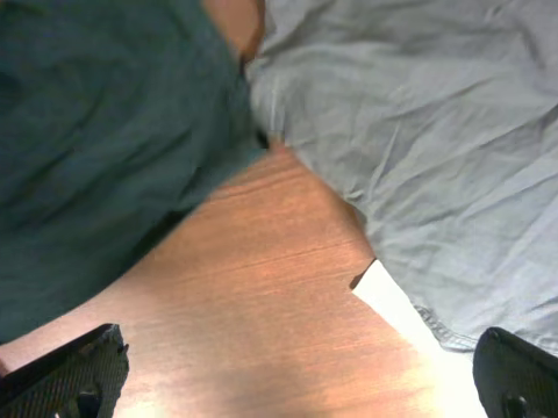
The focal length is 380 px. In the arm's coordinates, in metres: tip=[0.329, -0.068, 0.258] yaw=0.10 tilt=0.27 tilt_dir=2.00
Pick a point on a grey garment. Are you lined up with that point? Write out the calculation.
Grey garment: pixel (474, 112)
Spot straight below the gripper: (327, 196)
Offset right in the picture: about 0.115 m
Offset up in the picture: about 0.075 m
Picture right, in the arm's axes = (cos(yaw), sin(yaw)) = (cos(0.10), sin(0.10)) = (0.995, 0.100)
Picture up, in the arm's axes = (-sin(yaw), cos(yaw)) = (-0.100, 0.995)
Move = offset right * picture right + offset up * picture up = 0.115 * (0.995, 0.100) + 0.075 * (-0.100, 0.995) = (0.107, 0.086) m
Target = tip + move = (0.329, -0.068) + (0.107, 0.086) = (0.436, 0.018) m
Distance to move = sqrt(0.107^2 + 0.086^2) = 0.137 m
Lined up (within 0.02 m)? 0.137 >= 0.02, so no
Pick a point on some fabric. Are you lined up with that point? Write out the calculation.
Fabric: pixel (92, 127)
Spot straight below the gripper: (327, 196)
Offset right in the picture: about -0.221 m
Offset up in the picture: about 0.064 m
Picture right, in the arm's axes = (cos(yaw), sin(yaw)) = (cos(0.10), sin(0.10)) = (0.995, 0.100)
Picture up, in the arm's axes = (-sin(yaw), cos(yaw)) = (-0.100, 0.995)
Move = offset right * picture right + offset up * picture up = -0.221 * (0.995, 0.100) + 0.064 * (-0.100, 0.995) = (-0.226, 0.042) m
Target = tip + move = (0.329, -0.068) + (-0.226, 0.042) = (0.103, -0.026) m
Distance to move = sqrt((-0.226)^2 + 0.042^2) = 0.230 m
Lined up (within 0.02 m)? 0.230 >= 0.02, so no
